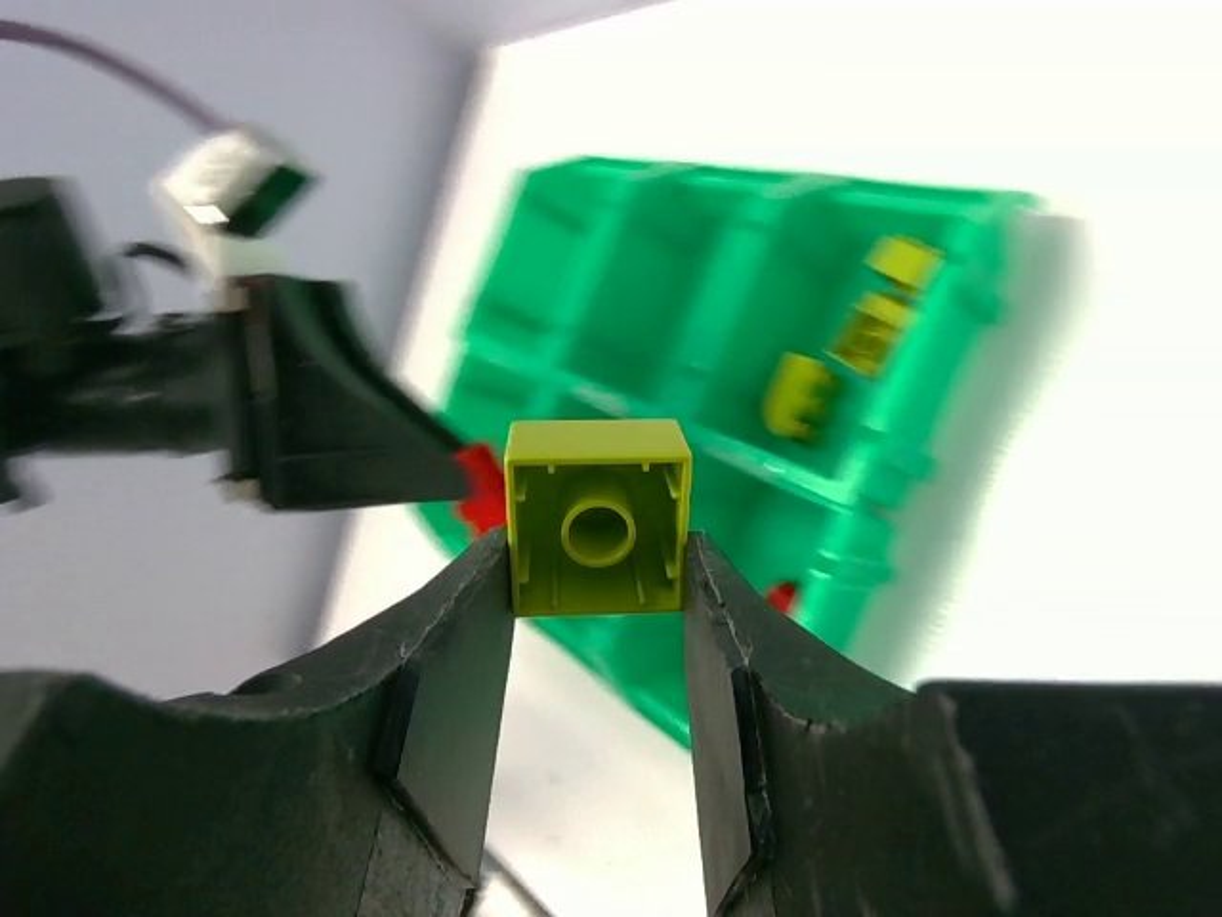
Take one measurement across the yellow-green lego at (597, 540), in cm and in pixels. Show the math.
Actual size ≈ 3.6 cm
Opposite edges: (597, 421), (597, 614)
Size in the image = 614 − 421 = 193 px
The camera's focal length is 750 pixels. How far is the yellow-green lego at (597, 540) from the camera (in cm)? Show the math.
Depth = focal length × actual size / size in the image = 750 × 3.6 / 193 = 14.0 cm
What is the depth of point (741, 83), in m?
0.545
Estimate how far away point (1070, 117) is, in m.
0.386
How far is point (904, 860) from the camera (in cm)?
3.8
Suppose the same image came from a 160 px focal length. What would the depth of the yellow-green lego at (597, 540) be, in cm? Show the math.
Depth = focal length × actual size / size in the image = 160 × 3.6 / 193 = 3.0 cm
